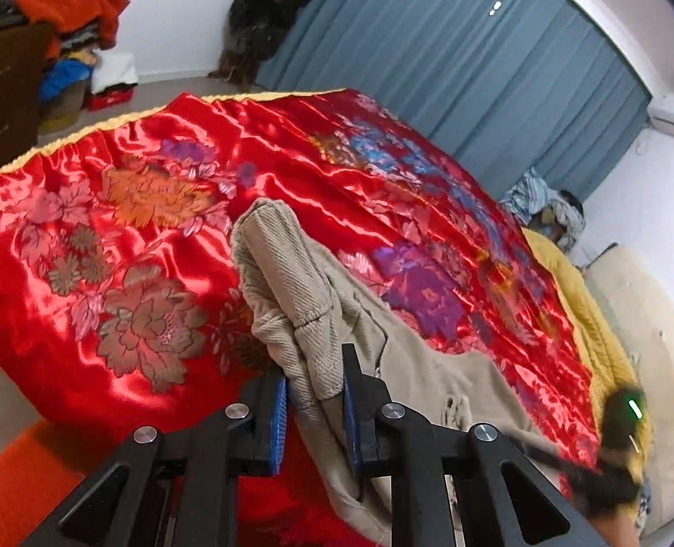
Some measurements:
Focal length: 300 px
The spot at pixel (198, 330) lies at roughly 21.0 centimeters from the camera.
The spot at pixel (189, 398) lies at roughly 17.5 centimeters from the camera.
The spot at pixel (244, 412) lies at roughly 7.5 centimeters from the camera.
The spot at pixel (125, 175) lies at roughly 26.2 centimeters from the camera.
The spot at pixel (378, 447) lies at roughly 6.7 centimeters from the camera.
